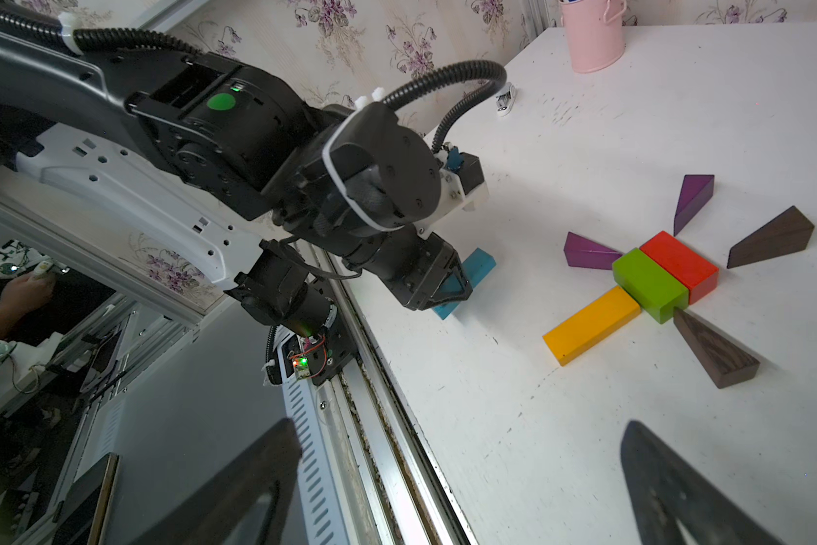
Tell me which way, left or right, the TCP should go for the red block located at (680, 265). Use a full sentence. The lateral correction needed for the red block located at (680, 265) is to the right.
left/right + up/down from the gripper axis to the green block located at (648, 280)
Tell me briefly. Move 18.0 cm right and 7.0 cm down.
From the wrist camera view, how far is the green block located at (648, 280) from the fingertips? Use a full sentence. From the fingertips, the distance to the green block located at (648, 280) comes to 27.8 cm.
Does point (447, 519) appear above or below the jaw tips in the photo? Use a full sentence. Point (447, 519) appears below the jaw tips in the photo.
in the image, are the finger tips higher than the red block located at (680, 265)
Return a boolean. False.
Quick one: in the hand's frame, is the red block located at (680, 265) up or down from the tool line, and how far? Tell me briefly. Move 5.6 cm down.
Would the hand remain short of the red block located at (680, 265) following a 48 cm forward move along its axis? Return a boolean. False
